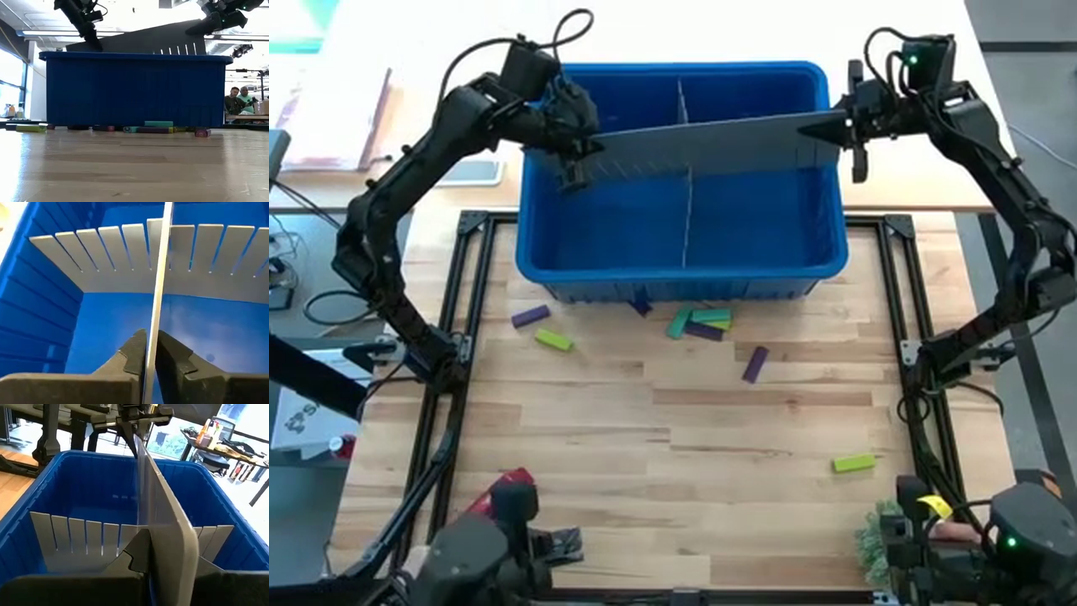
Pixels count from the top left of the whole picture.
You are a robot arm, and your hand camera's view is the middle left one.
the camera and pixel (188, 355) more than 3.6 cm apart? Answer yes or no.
yes
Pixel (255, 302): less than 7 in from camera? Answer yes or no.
no
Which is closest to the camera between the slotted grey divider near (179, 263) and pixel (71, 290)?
Comparing the slotted grey divider near (179, 263) and pixel (71, 290), the smaller distance from the camera belongs to the slotted grey divider near (179, 263).
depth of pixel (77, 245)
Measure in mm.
The estimated depth of pixel (77, 245) from the camera is 254 mm.
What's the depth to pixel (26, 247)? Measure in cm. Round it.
The camera is separated from pixel (26, 247) by 25 cm.
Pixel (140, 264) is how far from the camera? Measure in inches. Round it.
Seen from the camera, pixel (140, 264) lies at a depth of 11 in.
